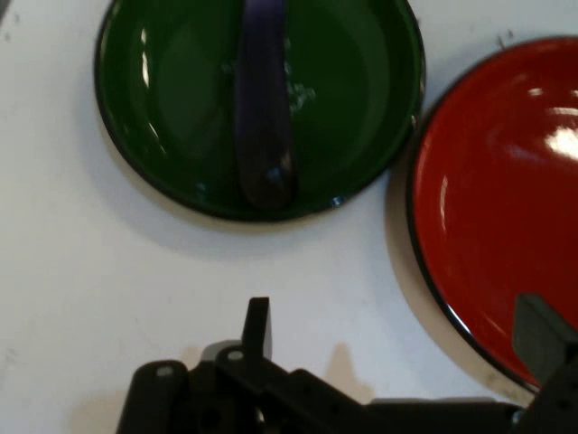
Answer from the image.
Operator: how far away is the red plate at x=497, y=226 from the camera in this shot
Robot: 37.1 centimeters.
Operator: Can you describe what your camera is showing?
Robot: I see a green plate with a long dark purple object lying on it and a shiny red plate to the right, both on a white surface, with parts of my black gripper at the bottom.
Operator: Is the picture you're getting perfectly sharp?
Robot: No, the picture looks a bit soft and grainy.
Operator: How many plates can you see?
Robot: I can see two plates.
Operator: Tell me how far into the scene point x=452, y=29 sits, measured from the camera.
Robot: 41.7 centimeters.
